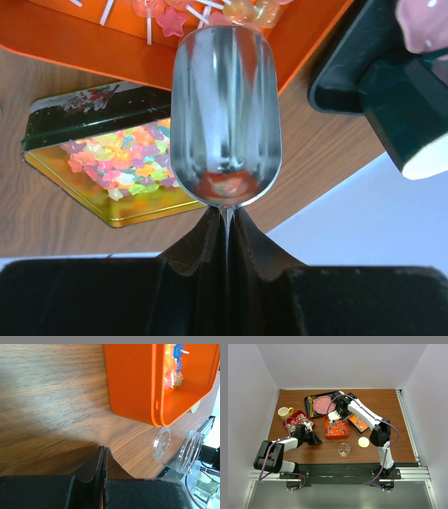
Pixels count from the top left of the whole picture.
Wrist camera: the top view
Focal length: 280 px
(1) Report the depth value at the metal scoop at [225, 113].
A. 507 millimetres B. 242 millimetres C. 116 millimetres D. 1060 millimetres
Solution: C
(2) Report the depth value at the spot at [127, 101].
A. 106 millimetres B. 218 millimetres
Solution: B
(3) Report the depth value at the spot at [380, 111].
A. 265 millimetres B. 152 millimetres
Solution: A
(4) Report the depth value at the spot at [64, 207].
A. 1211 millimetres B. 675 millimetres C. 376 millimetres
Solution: C
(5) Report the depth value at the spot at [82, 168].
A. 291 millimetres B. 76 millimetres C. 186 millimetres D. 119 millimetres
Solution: A
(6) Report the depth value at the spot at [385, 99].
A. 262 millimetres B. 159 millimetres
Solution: A
